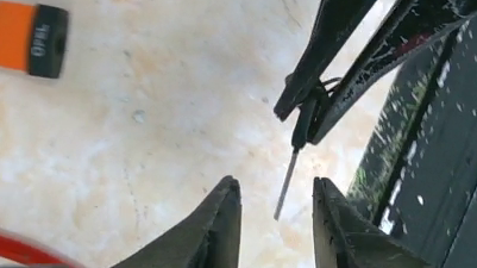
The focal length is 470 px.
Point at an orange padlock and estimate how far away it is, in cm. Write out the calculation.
Pixel: (26, 33)
Edge pixels: (1, 66), (10, 2)
Size in pixels = √((10 − 1)² + (66 − 2)²) = 65 px
True size ≈ 4.1 cm
Depth = focal length × true size ÷ size in pixels = 470 × 4.1 ÷ 65 = 29.6 cm
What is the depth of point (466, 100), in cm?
36.1
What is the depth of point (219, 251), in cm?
9.4
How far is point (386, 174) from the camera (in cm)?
35.9
